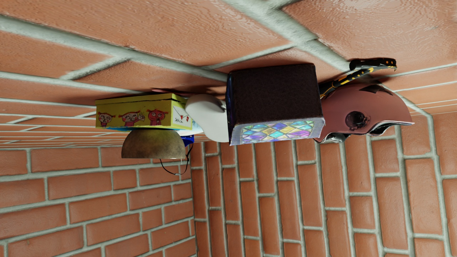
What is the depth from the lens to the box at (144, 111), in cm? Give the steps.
Edge pixels: (95, 120), (191, 119)
True size across the view ≈ 24.4 cm
Apparent size = sqrt((191 - 95)^2 + (120 - 119)^2) = 96 px
Focal length ≈ 330 px
Distance = focal length * true size / apparent size = 330 * 24.4 / 96 = 83.9 cm
